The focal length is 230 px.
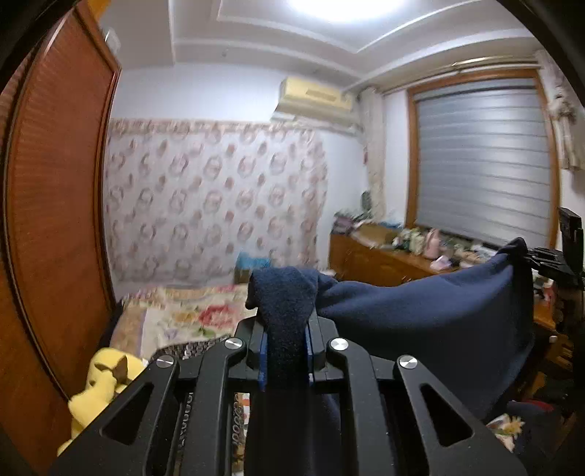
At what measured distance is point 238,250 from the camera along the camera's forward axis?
2.083m

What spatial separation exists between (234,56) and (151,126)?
0.982m

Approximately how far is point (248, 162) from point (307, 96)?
0.865 metres

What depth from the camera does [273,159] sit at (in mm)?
1995

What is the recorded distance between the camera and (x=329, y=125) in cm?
209.3

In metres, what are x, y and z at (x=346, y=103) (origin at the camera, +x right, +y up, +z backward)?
(0.622, 1.521, -1.970)

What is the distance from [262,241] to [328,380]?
6.867 ft

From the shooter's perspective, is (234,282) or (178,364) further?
(234,282)

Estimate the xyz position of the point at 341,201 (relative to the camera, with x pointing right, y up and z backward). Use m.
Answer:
(0.586, 0.513, -2.356)

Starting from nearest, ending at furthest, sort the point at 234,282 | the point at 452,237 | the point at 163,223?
1. the point at 452,237
2. the point at 163,223
3. the point at 234,282

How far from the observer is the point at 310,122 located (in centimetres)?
201.3

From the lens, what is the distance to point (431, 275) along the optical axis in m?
1.312

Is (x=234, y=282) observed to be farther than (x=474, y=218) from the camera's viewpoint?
Yes

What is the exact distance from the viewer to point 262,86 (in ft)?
5.786

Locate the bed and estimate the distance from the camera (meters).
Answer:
(190,311), 1.089 meters

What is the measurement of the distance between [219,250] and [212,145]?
0.949 meters

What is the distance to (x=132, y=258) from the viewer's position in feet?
5.626

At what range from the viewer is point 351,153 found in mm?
2262
